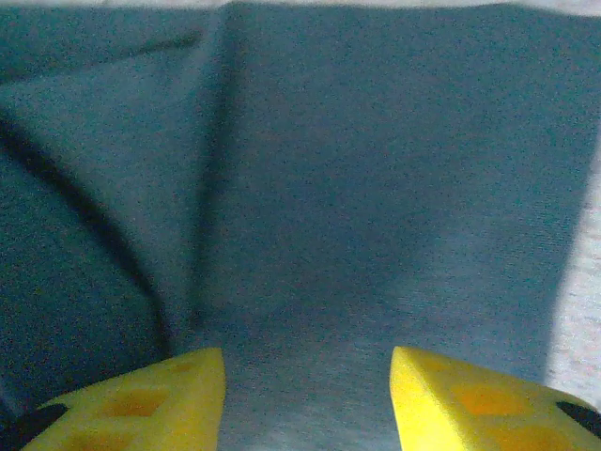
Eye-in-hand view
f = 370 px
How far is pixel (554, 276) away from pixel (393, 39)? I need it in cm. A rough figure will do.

Close to 11 cm.

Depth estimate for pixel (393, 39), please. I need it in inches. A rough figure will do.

It's about 5 in away.

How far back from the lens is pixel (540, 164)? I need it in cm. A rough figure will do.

Approximately 13 cm.

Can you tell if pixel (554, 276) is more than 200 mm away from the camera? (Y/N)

N.

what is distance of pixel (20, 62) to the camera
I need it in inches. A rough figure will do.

Close to 4 in.

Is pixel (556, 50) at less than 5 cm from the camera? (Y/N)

N.

